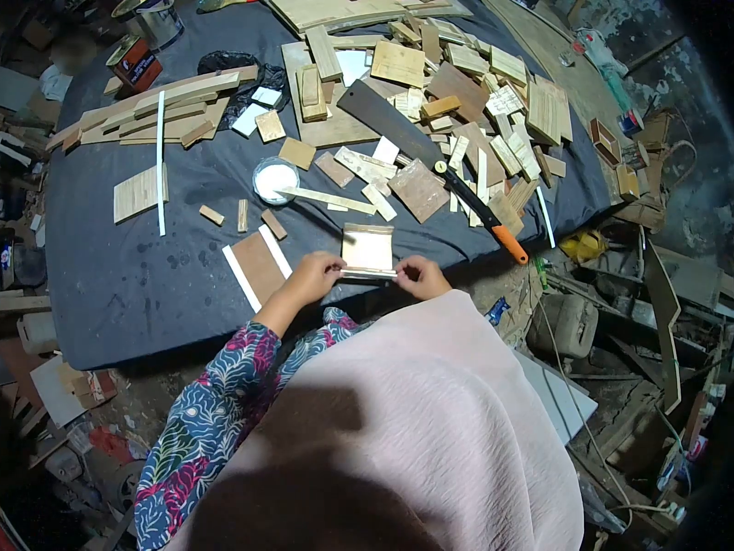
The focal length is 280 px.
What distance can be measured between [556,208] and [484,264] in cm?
73.5

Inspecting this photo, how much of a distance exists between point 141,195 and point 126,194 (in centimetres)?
4.9

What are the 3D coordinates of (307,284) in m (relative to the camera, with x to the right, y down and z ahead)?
(-0.091, 0.013, 0.424)

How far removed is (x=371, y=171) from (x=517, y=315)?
1.269 metres

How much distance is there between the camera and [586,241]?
127.1cm

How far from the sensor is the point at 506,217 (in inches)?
23.55

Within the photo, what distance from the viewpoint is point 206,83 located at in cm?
47.5

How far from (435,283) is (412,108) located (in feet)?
1.300

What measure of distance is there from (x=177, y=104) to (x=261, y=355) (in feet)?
2.034

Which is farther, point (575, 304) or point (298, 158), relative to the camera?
point (575, 304)

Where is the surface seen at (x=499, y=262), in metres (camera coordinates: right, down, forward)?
(0.708, -0.067, 1.384)

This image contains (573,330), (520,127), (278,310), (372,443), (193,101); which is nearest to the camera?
(372,443)

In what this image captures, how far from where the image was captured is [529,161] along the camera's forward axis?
0.598 meters

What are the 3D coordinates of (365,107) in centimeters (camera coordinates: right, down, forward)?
(0.7, -36.9, 54.2)

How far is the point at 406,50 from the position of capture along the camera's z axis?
519 mm

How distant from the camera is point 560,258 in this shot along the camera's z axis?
1.495 m

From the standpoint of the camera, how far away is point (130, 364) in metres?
1.087

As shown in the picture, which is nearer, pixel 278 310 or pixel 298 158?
pixel 278 310

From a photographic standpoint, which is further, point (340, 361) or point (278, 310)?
point (278, 310)

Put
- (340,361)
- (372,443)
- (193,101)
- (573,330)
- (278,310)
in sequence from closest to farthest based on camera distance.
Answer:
1. (372,443)
2. (340,361)
3. (278,310)
4. (193,101)
5. (573,330)

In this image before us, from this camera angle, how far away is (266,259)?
518mm

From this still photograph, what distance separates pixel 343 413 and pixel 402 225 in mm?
435

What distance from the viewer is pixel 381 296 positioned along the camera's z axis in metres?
1.329
